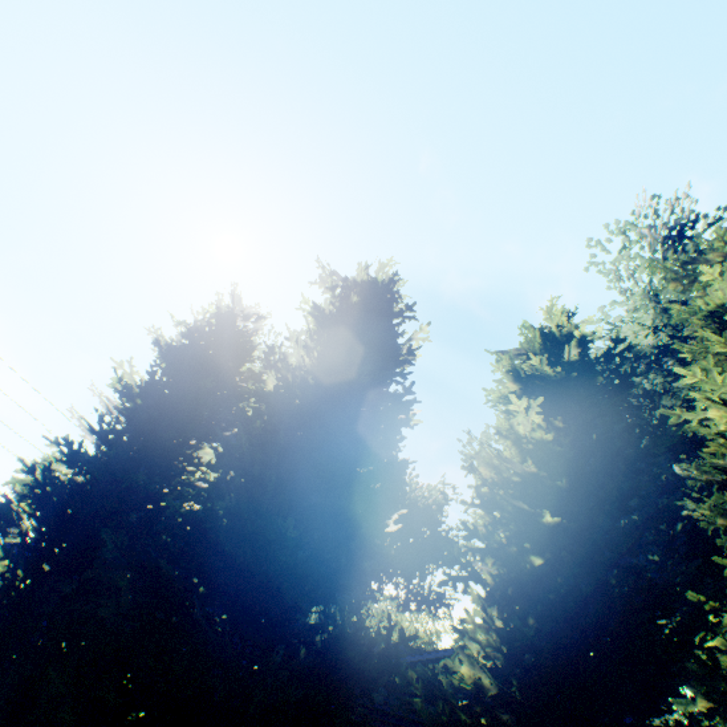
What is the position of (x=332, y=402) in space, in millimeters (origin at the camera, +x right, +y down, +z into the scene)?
(-685, 868, 9151)

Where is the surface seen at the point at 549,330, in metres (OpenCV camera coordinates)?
(4.63, -0.78, 10.66)

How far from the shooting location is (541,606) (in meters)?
5.61

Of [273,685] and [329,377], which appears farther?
[329,377]

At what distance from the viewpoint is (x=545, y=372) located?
961 centimetres

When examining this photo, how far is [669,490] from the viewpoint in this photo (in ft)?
49.6

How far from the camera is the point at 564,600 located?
18.9 ft

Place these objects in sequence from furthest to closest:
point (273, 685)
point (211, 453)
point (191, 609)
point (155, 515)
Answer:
point (211, 453), point (155, 515), point (191, 609), point (273, 685)

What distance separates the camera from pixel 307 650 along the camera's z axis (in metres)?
8.07

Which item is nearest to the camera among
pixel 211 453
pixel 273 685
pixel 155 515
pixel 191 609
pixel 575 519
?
pixel 273 685

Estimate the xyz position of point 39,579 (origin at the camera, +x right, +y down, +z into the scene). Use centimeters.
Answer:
(-569, 379, 721)

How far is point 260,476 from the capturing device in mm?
8444

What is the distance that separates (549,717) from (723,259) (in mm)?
11737

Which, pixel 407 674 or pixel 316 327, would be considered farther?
pixel 316 327

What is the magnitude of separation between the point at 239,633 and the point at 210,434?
17.4 ft

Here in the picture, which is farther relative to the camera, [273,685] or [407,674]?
[407,674]

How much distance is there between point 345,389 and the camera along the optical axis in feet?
32.0

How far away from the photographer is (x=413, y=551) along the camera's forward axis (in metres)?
32.6

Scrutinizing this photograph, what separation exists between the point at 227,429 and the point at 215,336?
2.61 meters

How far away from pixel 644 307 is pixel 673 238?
16.3ft

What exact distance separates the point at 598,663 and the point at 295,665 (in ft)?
14.1

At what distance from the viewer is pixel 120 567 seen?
6.66 meters

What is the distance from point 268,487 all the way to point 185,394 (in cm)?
435
